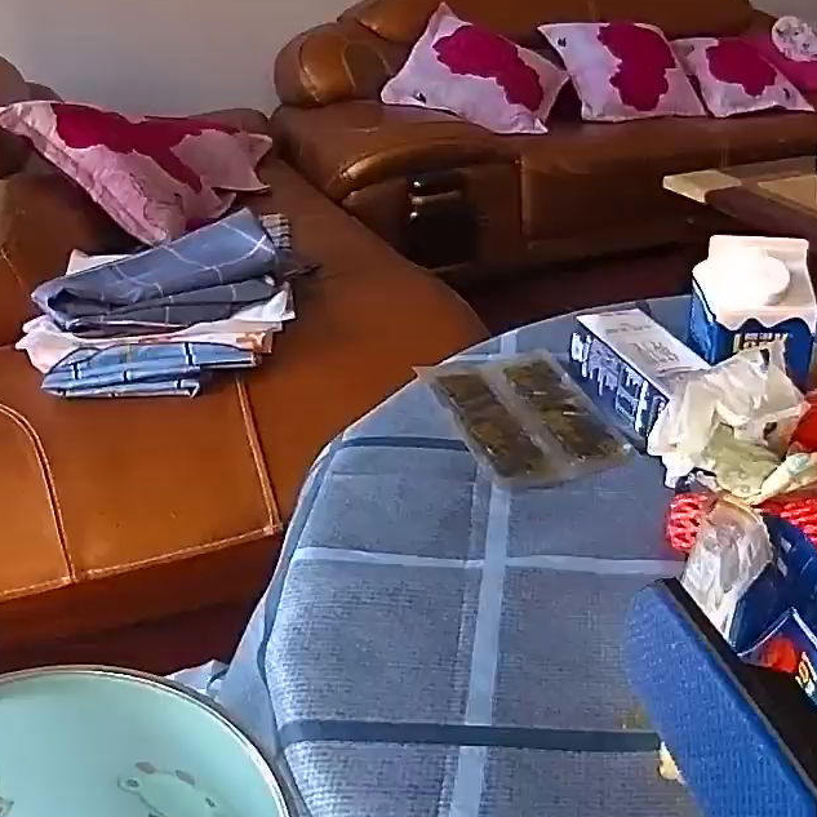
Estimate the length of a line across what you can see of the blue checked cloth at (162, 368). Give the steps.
Real size: about 27.8 cm
Endpoints: (46, 372), (253, 365)
Apparent size = sqrt((253 - 46)^2 + (372 - 365)^2) = 207 px
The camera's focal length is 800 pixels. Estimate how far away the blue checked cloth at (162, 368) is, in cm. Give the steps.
Depth = focal length * real size / apparent size = 800 * 27.8 / 207 = 107.4 cm
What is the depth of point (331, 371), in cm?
102.7
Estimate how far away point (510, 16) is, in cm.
242.8
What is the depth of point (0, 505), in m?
0.908
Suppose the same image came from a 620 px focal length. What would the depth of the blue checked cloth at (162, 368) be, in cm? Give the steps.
Depth = focal length * real size / apparent size = 620 * 27.8 / 207 = 83.3 cm
